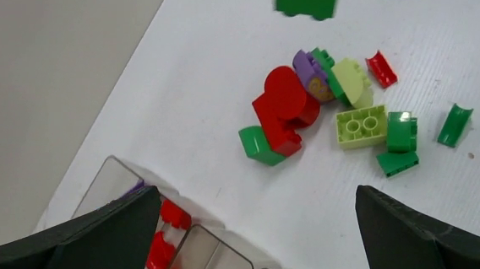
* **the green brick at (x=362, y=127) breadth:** 46 mm
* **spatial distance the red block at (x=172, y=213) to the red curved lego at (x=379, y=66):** 261 mm
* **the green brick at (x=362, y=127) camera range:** 313 mm
